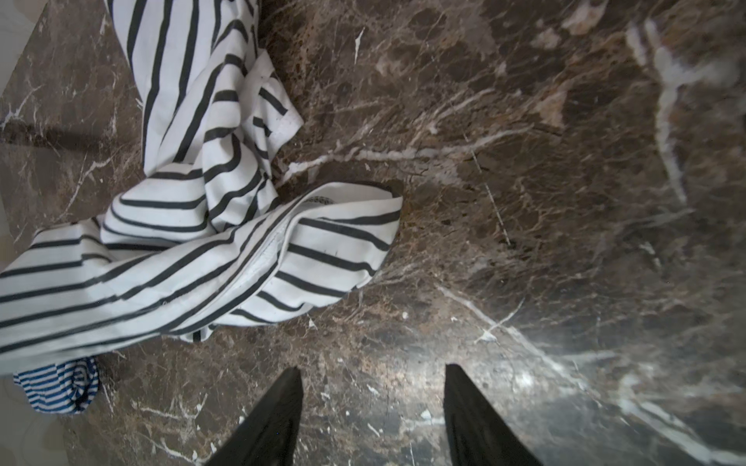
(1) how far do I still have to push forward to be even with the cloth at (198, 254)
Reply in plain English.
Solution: Moving straight along its axis, the tool tip reaches the level of the cloth at (198, 254) after 8.5 cm.
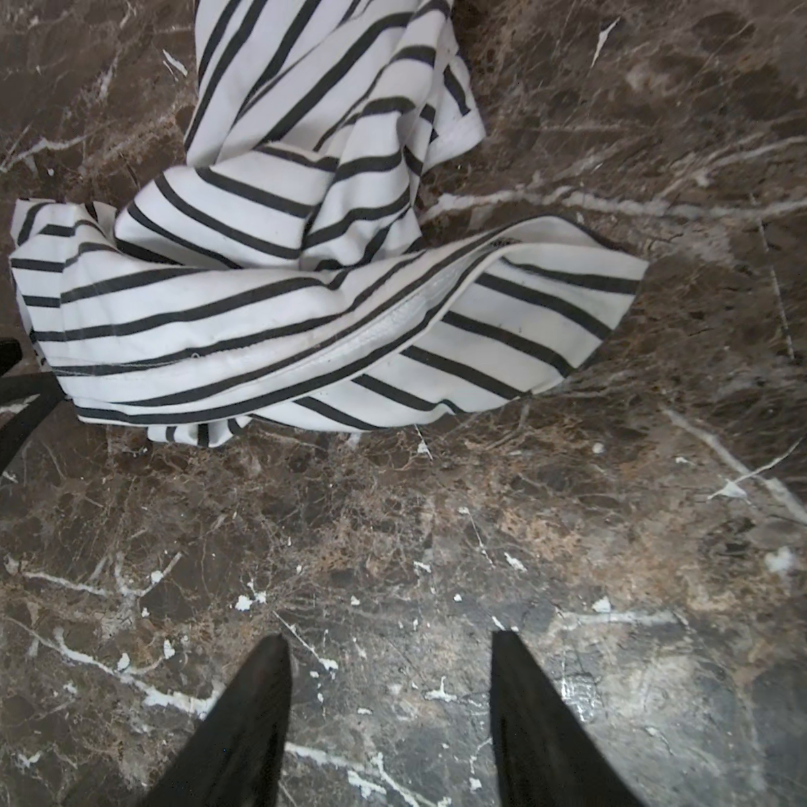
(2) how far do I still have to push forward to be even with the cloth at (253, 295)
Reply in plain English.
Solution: Moving straight along its axis, the tool tip reaches the level of the cloth at (253, 295) after 12.6 cm.
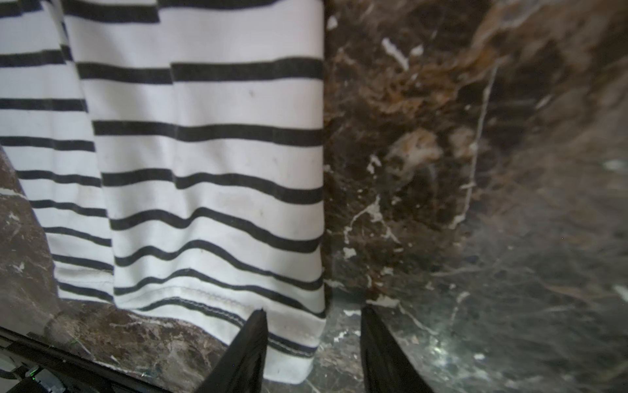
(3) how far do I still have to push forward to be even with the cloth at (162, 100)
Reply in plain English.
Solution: Moving straight along its axis, the tool tip reaches the level of the cloth at (162, 100) after 2.7 cm.
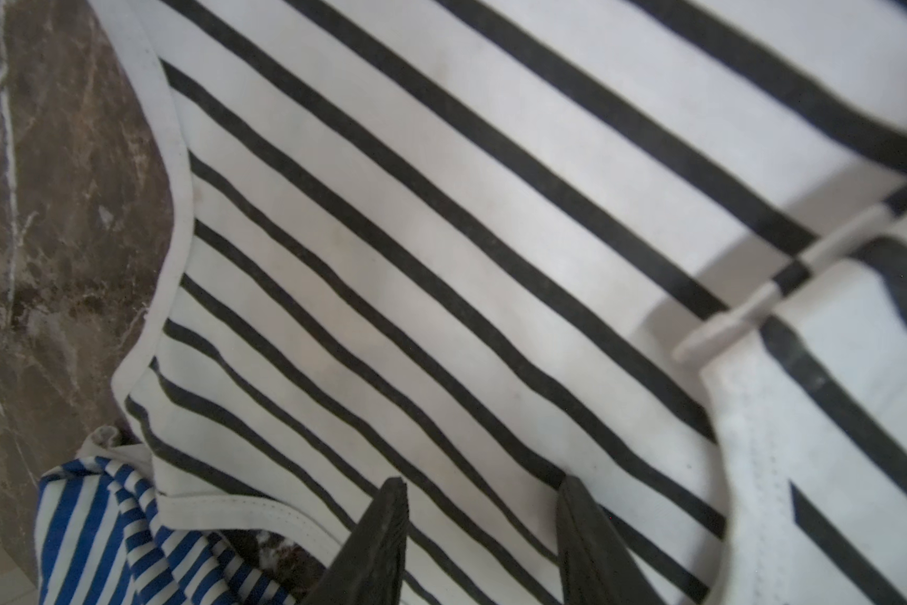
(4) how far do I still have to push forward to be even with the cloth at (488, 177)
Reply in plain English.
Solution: Moving straight along its axis, the tool tip reaches the level of the cloth at (488, 177) after 2.2 cm.
